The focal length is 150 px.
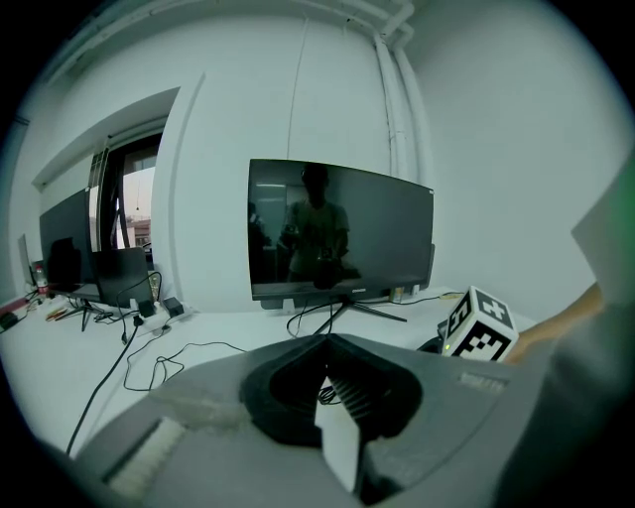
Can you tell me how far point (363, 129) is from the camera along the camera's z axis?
1.914 feet

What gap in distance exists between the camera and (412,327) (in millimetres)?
401

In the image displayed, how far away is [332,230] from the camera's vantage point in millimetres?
389

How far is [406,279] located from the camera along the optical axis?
0.478m

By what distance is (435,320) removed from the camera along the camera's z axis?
423 mm

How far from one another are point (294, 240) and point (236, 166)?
0.407m

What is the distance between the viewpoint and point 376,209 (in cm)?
40.8

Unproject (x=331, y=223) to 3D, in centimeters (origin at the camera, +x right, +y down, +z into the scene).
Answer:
(3.0, -8.6, 38.5)

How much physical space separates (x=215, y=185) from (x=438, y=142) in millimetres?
1204

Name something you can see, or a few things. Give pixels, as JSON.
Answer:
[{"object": "tall window", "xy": [139, 208]}]

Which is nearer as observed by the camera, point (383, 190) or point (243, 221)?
point (383, 190)

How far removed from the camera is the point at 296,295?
39.5cm

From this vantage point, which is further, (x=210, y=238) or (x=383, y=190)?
(x=210, y=238)

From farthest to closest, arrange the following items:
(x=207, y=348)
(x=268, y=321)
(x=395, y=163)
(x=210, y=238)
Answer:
1. (x=395, y=163)
2. (x=210, y=238)
3. (x=268, y=321)
4. (x=207, y=348)

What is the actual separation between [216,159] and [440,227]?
1138 millimetres

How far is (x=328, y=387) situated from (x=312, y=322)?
22.6cm

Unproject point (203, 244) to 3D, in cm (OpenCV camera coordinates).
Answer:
(-44.2, -4.6, 48.4)

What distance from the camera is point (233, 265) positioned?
0.526 meters
